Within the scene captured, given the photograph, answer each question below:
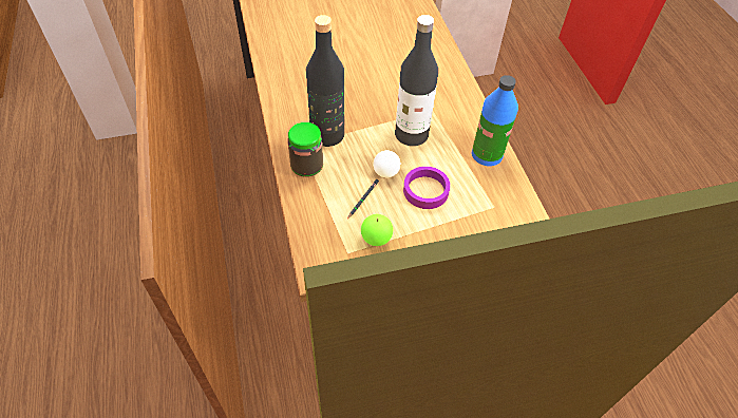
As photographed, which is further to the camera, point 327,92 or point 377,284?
point 327,92

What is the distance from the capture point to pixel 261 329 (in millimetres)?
2060

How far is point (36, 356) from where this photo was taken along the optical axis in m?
1.978

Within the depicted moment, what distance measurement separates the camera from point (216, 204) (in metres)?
2.322

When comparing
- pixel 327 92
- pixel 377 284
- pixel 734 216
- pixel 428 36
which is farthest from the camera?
pixel 327 92

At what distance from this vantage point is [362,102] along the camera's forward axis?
1386 mm

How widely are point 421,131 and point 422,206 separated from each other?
0.585 ft

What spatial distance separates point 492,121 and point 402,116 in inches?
7.43

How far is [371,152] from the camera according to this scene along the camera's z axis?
129.3cm

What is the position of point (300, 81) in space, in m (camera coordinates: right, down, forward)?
(-0.166, -0.307, 1.424)

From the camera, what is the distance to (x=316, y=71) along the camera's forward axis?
1.143m

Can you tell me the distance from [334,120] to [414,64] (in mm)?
210

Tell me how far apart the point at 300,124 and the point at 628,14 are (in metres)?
1.891

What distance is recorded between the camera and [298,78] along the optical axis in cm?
143.0

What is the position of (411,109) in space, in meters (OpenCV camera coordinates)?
(0.087, -0.206, 1.220)

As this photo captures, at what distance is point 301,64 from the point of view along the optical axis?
146.1 cm

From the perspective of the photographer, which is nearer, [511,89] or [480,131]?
[511,89]
